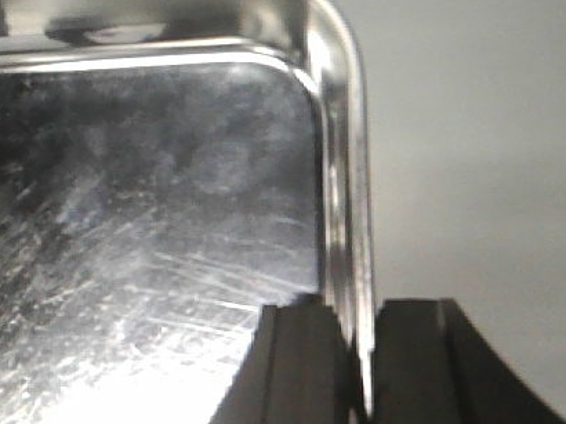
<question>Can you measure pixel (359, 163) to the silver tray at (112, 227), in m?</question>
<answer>0.057</answer>
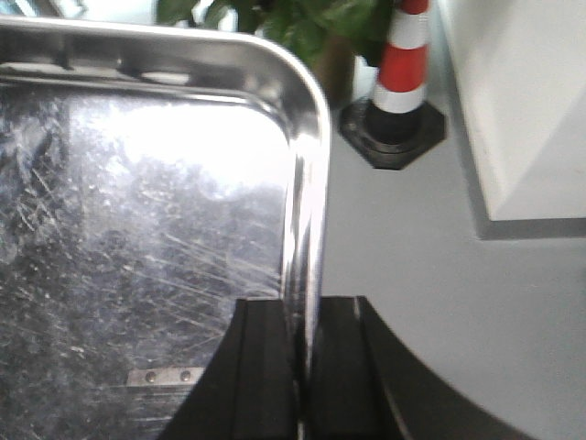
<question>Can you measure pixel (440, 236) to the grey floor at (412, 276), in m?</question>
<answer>0.111</answer>
